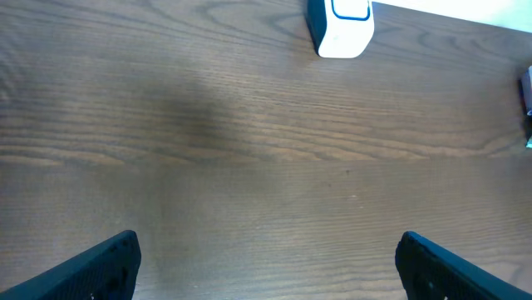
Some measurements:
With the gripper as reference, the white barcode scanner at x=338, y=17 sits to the right.
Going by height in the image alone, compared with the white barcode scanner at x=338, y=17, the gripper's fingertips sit lower.
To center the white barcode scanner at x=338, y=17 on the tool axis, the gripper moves 106 mm to the right and 73 mm up.
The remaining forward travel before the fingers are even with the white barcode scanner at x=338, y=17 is 379 mm.
